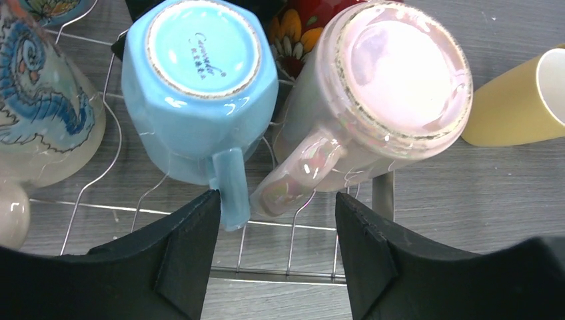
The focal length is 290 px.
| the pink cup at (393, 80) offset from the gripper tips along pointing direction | 0.030 meters |
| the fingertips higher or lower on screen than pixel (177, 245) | Higher |
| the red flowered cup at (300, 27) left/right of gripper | Right |
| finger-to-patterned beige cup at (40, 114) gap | 0.118 meters |
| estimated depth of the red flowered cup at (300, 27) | 0.210 meters |
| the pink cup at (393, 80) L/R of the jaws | Right |
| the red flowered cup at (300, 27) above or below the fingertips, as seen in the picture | Above |
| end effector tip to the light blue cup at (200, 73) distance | 0.070 meters |
